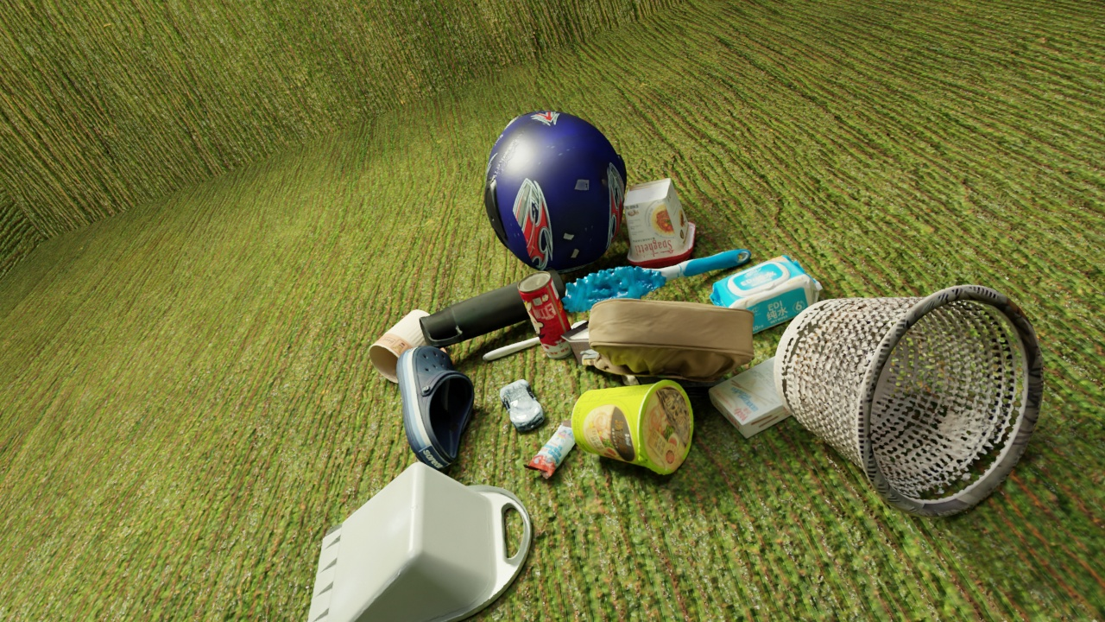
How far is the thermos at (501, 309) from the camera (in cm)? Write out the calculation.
Edges: (423, 334), (565, 287)
Real size parallel to the image plane ≈ 24.8 cm
Size in the image = sqrt((565 - 423)^2 + (334 - 287)^2) = 150 px
Focal length ≈ 790 px
Depth = focal length * real size / size in the image = 790 * 24.8 / 150 = 130.6 cm
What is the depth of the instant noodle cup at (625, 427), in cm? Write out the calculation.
Edges: (571, 425), (693, 425)
Real size parallel to the image plane ≈ 15.2 cm
Size in the image = 693 - 571 = 122 px
Depth = focal length * real size / size in the image = 790 * 15.2 / 122 = 98.4 cm
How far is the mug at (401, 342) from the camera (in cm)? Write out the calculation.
Edges: (426, 312), (379, 373)
Real size parallel to the image plane ≈ 13.0 cm
Size in the image = sqrt((426 - 379)^2 + (373 - 312)^2) = 77 px
Depth = focal length * real size / size in the image = 790 * 13.0 / 77 = 133.4 cm
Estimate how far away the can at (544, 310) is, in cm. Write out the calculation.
Edges: (534, 273), (558, 359)
Real size parallel to the image plane ≈ 13.8 cm
Size in the image = sqrt((558 - 534)^2 + (359 - 273)^2) = 89 px
Depth = focal length * real size / size in the image = 790 * 13.8 / 89 = 122.5 cm
